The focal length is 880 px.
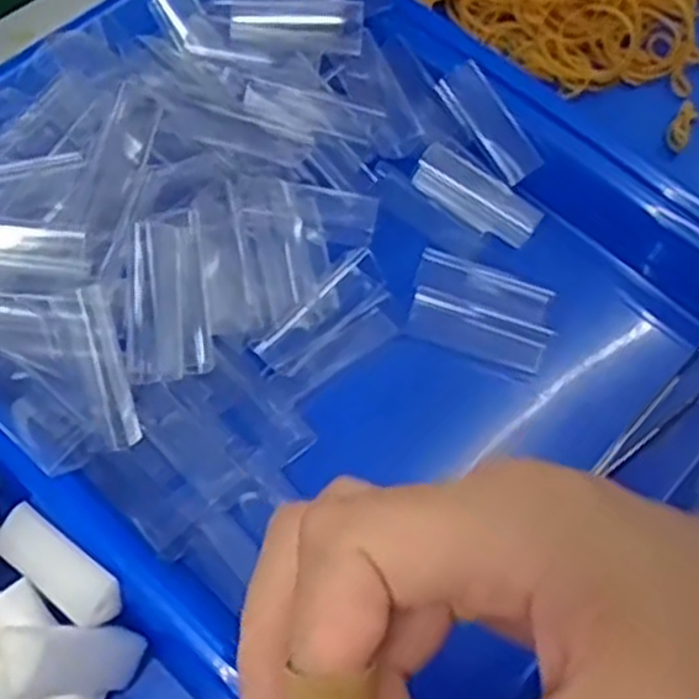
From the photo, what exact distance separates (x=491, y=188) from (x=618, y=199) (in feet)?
0.17

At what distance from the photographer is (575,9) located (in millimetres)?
412

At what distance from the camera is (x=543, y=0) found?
41.1 centimetres

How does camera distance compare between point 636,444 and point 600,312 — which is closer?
point 636,444

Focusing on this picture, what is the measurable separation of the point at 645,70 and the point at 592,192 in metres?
0.09

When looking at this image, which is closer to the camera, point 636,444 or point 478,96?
point 636,444

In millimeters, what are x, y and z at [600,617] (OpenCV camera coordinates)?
(48, 51, 169)

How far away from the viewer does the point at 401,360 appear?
0.35 meters

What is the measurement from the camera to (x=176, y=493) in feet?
0.99

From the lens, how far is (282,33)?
358 millimetres

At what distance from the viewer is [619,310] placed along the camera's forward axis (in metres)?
0.37

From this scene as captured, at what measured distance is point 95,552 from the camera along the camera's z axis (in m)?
0.27

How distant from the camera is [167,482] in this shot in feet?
0.99

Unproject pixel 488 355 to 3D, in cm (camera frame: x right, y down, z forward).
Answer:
(5.4, 0.2, 34.6)

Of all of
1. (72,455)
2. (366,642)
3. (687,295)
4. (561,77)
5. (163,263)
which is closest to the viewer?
(366,642)

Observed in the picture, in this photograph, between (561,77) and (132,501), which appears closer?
(132,501)

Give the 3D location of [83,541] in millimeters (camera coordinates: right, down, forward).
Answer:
(-84, 61, 276)

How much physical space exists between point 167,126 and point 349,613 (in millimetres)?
237

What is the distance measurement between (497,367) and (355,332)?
57mm

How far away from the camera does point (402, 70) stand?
0.37 metres

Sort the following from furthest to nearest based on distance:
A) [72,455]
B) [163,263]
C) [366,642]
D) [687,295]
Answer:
[687,295] > [163,263] > [72,455] > [366,642]

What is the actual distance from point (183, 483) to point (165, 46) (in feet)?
0.57

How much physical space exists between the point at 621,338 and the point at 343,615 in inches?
9.51
